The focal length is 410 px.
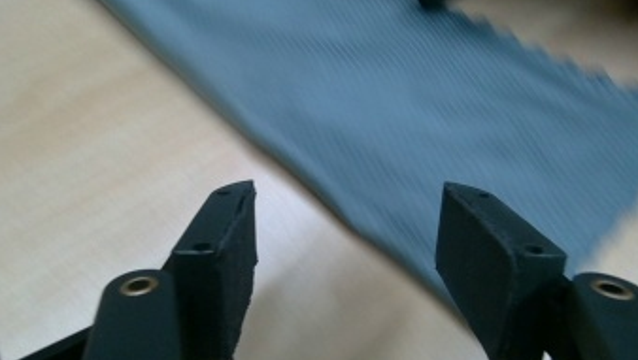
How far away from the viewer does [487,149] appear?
0.511ft

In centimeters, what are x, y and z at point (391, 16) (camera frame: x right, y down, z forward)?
(3.4, -7.8, 19.7)

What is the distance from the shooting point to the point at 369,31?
0.189 meters

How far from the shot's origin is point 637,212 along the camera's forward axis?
0.479 ft

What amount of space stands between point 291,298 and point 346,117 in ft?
0.238

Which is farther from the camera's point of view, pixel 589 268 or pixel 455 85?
pixel 455 85

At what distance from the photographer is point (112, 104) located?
15.6 centimetres

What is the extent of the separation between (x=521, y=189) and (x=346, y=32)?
10.0 centimetres

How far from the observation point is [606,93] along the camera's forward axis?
0.179 m

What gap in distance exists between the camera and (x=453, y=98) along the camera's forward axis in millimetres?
168

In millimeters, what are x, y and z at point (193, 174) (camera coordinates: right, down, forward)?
(-44, -2, 141)

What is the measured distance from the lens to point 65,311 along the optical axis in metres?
0.112

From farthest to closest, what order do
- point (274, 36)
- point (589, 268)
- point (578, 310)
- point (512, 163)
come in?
1. point (274, 36)
2. point (512, 163)
3. point (589, 268)
4. point (578, 310)

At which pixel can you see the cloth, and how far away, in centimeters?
(397, 85), 17.0 centimeters

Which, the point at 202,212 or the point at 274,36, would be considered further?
the point at 274,36

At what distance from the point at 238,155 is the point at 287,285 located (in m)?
0.052

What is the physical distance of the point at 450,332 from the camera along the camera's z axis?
11.7cm

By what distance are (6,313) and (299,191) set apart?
9.2cm
